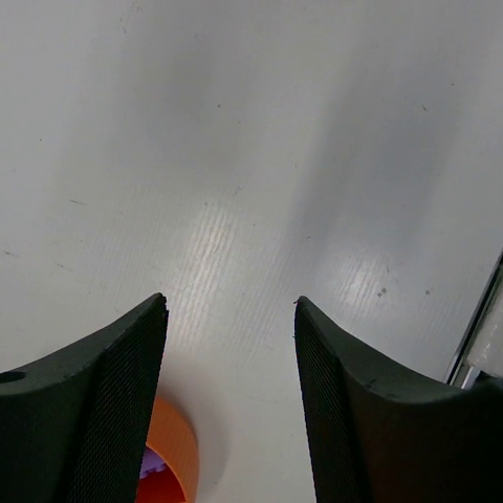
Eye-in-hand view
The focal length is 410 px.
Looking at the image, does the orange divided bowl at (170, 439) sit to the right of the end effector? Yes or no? no
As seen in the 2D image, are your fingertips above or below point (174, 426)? The fingertips appear above point (174, 426) in the 2D image.
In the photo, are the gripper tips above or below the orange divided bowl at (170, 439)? The gripper tips appear above the orange divided bowl at (170, 439) in the photo.
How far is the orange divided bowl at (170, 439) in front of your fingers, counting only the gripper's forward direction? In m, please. Close to 0.014 m.
